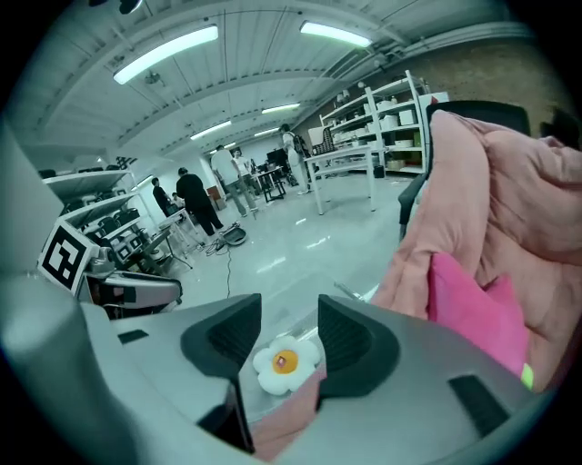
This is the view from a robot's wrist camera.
The spot at pixel [365, 117] lies at roughly 235 centimeters from the camera.
The range from the camera to the spot at pixel [184, 291] is 124 centimeters.
In this image, the depth of the spot at pixel [224, 254] is roughly 172 centimeters.
Seen from the camera, the spot at pixel [337, 209] lies at a depth of 190 centimeters.
The spot at pixel [211, 109] is at a depth of 247 centimeters.
The estimated distance from the spot at pixel [337, 209] to the spot at pixel [351, 230] is 60 centimeters.
Measured from the camera, the farther of the spot at pixel [250, 243] and the spot at pixel [351, 230] is the spot at pixel [250, 243].
A straight line from the spot at pixel [184, 291] to the spot at pixel [250, 243] would be 101 centimeters long.
